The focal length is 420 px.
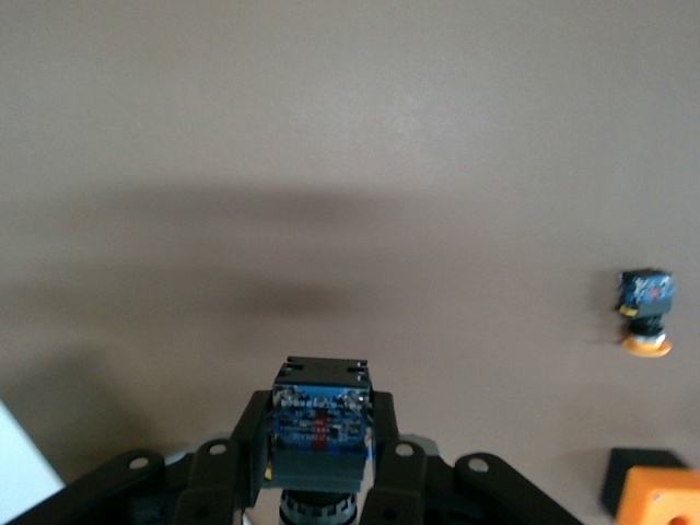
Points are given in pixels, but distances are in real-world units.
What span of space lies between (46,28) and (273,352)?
1.146 ft

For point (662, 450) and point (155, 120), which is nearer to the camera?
point (155, 120)

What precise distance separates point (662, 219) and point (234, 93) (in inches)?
16.45

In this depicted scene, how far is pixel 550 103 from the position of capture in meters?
0.377

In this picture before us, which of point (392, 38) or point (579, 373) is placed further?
point (579, 373)

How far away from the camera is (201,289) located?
1.362ft

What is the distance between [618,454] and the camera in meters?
0.461

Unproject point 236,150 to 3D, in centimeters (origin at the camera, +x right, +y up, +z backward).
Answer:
(-10.5, 10.3, -38.3)

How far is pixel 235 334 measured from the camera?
1.402ft

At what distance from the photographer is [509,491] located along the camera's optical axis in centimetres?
9.8

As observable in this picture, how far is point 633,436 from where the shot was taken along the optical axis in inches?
18.30

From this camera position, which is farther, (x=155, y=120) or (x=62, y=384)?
(x=62, y=384)

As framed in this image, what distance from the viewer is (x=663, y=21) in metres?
0.361

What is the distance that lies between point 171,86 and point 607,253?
17.17 inches

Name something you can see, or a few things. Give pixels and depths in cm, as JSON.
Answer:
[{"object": "button", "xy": [321, 432], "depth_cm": 14.4}]

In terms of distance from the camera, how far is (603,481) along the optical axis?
0.478 m

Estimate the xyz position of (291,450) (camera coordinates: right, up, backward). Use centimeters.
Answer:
(-2.1, -6.3, -14.4)

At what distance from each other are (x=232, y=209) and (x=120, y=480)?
31.7cm
